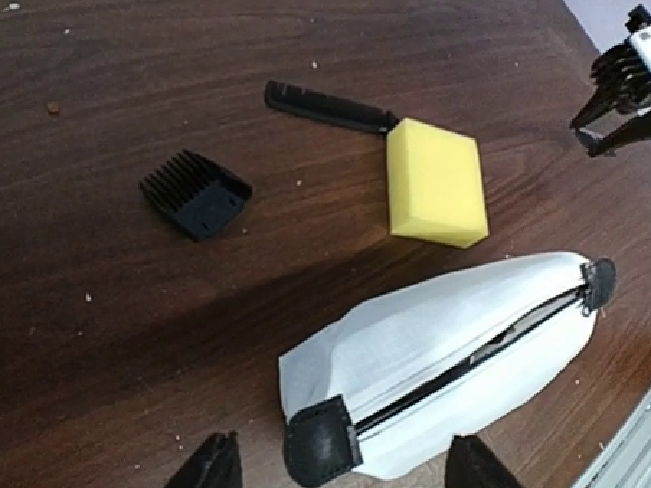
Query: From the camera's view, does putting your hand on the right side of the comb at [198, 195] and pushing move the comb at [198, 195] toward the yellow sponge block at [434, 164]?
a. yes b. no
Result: b
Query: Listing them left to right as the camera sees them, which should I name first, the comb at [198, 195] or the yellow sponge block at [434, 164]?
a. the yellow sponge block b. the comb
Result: b
